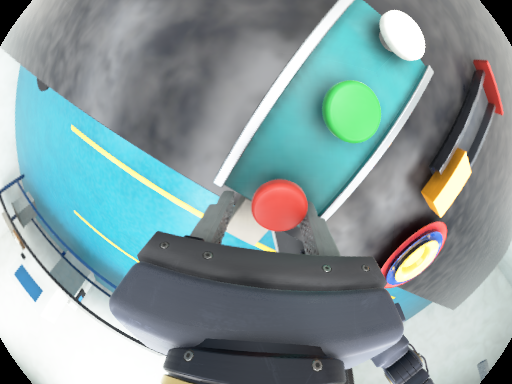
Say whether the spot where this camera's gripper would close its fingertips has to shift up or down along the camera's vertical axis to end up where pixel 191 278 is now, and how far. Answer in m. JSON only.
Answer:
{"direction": "down", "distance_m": 0.019}

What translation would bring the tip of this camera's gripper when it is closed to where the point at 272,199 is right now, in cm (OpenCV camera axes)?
(0.2, -0.7, -3.5)

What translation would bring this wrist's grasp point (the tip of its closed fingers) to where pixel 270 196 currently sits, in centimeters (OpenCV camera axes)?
(0.0, -0.9, -3.6)

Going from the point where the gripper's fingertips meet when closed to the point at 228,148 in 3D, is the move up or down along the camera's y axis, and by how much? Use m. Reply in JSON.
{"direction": "up", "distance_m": 0.056}

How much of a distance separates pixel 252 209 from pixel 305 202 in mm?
40

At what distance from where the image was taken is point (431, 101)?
12.1 cm

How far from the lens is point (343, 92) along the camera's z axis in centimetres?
9.0

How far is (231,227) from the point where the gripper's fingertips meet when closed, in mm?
48

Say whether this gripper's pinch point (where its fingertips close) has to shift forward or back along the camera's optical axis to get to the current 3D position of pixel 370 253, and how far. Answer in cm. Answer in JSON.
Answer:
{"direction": "forward", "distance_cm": 7.1}

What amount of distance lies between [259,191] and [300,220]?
1.58 inches

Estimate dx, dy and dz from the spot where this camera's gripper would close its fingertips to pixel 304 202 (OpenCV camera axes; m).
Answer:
(0.026, -0.004, -0.035)

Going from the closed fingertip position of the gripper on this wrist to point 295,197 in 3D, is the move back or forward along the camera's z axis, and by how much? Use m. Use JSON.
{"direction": "back", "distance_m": 0.037}

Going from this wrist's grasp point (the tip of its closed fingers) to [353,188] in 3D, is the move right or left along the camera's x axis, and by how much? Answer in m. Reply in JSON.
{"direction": "right", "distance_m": 0.077}

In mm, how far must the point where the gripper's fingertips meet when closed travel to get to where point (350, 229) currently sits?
133

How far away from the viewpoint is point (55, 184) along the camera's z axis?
131.0 centimetres

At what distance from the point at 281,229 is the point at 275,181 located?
4.0 centimetres

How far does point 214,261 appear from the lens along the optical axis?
0.216ft

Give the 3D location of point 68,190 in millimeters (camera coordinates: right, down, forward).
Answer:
(-2339, -19, 1323)

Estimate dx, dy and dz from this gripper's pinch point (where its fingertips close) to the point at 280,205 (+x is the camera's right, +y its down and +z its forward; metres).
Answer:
(0.008, -0.002, -0.033)

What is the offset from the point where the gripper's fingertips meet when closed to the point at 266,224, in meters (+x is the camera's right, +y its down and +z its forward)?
(-0.002, 0.014, -0.024)
